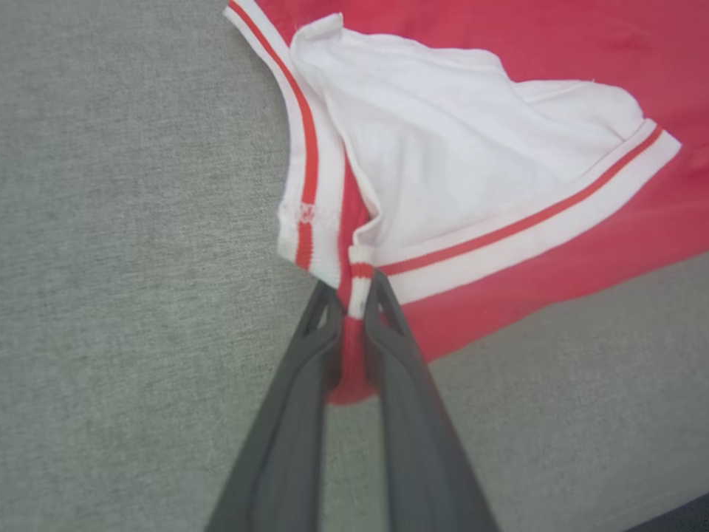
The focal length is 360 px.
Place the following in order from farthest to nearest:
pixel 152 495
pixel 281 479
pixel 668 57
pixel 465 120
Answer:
pixel 668 57 > pixel 465 120 > pixel 152 495 > pixel 281 479

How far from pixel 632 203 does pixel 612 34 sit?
106mm

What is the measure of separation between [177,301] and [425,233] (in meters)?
0.099

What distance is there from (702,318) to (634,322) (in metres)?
0.036

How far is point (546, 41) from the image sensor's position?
0.594 ft

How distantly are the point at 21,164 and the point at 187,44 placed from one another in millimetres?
91

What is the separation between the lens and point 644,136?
16.2 centimetres

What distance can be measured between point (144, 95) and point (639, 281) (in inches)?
9.49

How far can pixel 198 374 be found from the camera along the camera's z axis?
0.447 feet

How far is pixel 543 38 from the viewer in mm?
182

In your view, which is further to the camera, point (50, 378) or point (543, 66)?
point (543, 66)

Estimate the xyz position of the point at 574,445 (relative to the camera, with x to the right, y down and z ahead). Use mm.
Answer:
(87, 71, 140)

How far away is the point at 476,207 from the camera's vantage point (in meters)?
0.144

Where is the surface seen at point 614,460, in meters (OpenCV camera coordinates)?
(0.104, 0.078, 0.140)

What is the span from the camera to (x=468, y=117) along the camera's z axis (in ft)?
0.510

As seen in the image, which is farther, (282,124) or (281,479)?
(282,124)

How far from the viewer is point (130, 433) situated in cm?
13.0

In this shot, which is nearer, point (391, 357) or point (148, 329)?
point (391, 357)

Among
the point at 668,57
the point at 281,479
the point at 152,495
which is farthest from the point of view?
the point at 668,57

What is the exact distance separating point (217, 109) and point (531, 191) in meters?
0.143

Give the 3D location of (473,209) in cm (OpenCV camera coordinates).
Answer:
(4.8, -2.3, 14.4)

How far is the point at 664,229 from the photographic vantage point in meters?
0.159

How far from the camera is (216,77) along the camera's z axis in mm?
168
